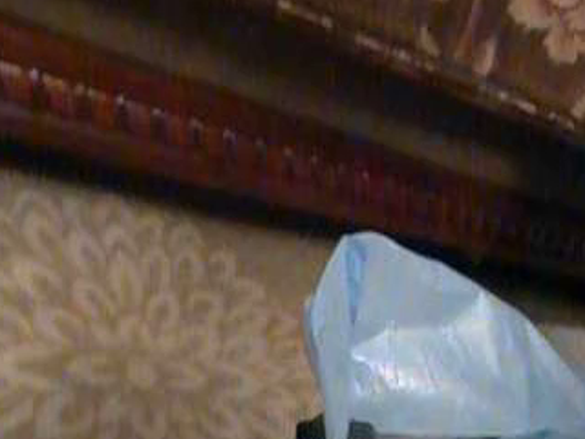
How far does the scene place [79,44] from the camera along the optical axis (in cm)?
57.7

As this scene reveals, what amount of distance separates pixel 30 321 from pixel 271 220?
1.271 ft

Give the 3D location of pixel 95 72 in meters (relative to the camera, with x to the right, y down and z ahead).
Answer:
(-0.192, -0.108, 0.590)

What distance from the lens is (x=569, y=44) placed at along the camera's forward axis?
0.696m

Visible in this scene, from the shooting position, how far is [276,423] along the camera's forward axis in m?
0.602

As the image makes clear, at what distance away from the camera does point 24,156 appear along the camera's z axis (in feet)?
2.299

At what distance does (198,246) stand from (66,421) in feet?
0.913

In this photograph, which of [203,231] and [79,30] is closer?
[79,30]

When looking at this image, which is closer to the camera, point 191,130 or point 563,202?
point 191,130

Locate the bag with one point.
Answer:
(443, 350)

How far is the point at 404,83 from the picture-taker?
745mm

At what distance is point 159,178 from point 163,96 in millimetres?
186

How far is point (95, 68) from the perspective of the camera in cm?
58.9

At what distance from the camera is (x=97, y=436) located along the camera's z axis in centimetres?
49.8

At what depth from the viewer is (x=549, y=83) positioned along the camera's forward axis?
70.2 centimetres

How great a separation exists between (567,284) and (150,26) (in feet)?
3.233

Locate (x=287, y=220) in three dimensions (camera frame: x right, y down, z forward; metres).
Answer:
(-0.006, 0.001, 0.887)
